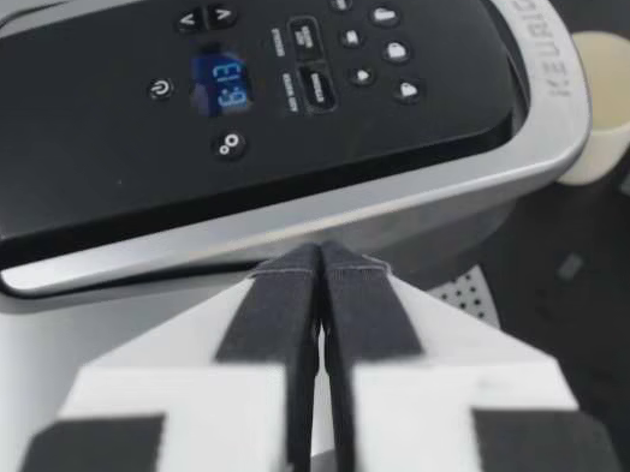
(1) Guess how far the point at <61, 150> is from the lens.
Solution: 241 millimeters.
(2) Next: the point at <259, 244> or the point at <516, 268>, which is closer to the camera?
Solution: The point at <259, 244>.
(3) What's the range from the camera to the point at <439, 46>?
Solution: 251 millimeters.
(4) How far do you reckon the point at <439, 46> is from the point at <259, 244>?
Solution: 90 millimeters.
